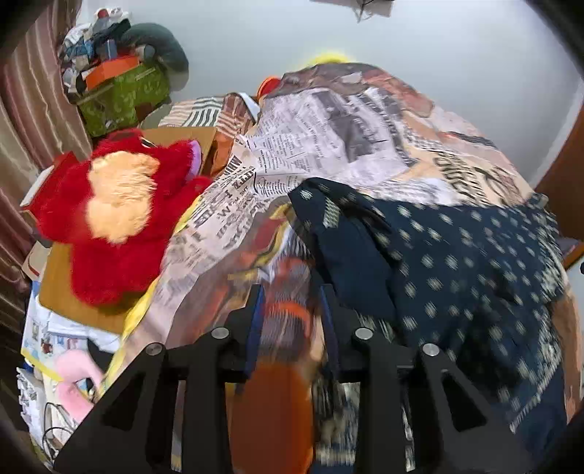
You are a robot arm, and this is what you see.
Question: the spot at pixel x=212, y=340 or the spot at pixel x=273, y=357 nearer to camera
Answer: spot at pixel x=212, y=340

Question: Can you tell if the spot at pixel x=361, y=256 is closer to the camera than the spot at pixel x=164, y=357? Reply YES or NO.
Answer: NO

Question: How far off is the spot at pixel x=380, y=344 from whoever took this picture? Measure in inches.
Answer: 2.6

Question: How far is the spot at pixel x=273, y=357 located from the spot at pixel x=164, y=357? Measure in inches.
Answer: 4.4

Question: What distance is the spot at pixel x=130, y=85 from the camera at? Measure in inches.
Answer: 27.7

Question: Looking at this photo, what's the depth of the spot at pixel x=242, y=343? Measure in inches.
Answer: 2.9

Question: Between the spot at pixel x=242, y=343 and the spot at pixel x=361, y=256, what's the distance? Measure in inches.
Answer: 5.7

